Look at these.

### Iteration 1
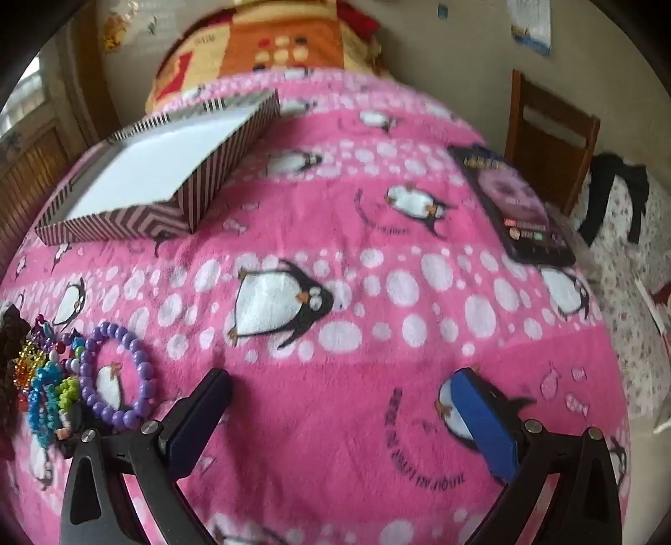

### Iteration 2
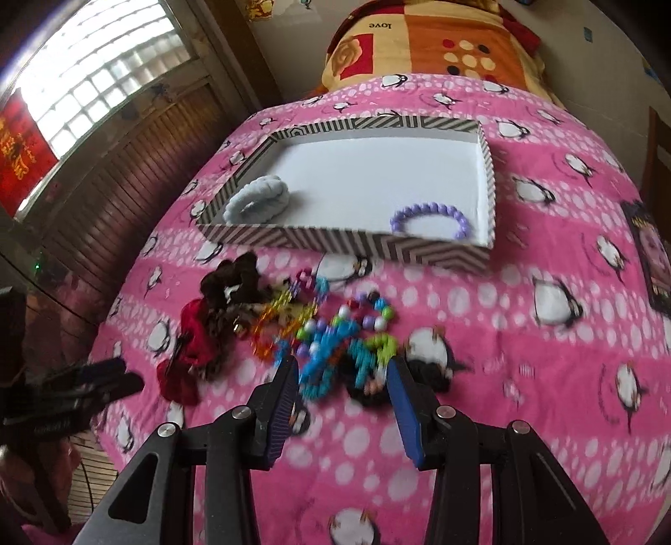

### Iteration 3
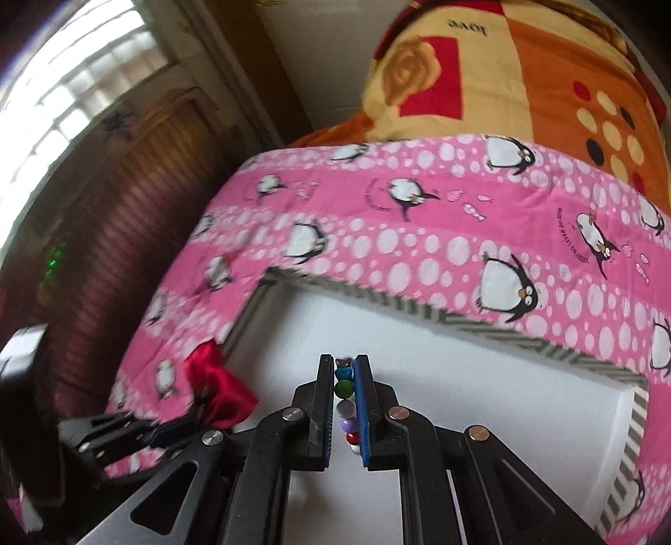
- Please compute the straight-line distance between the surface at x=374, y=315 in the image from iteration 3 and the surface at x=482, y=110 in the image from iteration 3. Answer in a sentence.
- I get 26.1 centimeters.
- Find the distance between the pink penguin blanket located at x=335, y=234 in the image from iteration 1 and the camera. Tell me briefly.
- Looks like 15.8 centimeters.
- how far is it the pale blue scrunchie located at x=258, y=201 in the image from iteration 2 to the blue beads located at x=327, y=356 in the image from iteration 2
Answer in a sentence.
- I get 20.2 centimeters.
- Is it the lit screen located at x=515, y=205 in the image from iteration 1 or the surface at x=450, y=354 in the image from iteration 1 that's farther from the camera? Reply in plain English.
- The lit screen located at x=515, y=205 in the image from iteration 1.
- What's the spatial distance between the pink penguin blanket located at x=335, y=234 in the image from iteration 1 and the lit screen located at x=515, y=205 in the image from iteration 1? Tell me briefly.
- Estimated: 16.2 centimeters.
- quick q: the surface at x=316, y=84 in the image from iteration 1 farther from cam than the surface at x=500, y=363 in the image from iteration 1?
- Yes.
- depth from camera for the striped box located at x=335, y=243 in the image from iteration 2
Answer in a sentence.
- The striped box located at x=335, y=243 in the image from iteration 2 sits about 22.1 centimeters away.
